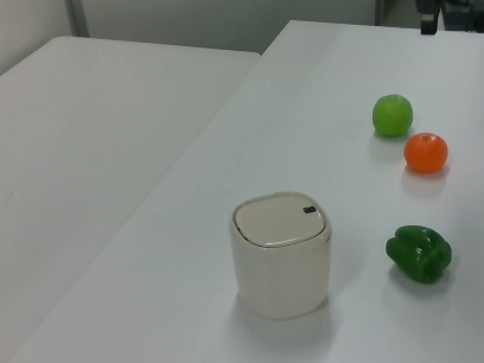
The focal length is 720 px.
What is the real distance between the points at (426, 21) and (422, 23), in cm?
1.1
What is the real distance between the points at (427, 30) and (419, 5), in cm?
5.6
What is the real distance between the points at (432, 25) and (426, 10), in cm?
3.5
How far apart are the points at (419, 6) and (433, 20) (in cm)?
4.9
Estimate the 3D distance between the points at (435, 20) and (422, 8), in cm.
4.0
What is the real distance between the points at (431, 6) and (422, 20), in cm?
5.2
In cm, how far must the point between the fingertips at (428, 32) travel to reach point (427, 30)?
1.7
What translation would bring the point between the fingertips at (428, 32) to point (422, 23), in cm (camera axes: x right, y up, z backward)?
-1.2, 1.1, 1.2
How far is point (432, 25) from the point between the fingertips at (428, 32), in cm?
2.3
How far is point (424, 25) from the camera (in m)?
1.06
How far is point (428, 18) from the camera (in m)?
1.06
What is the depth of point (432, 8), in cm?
102.1
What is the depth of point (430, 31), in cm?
106.6
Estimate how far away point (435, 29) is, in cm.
106.7
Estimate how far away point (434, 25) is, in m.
1.06
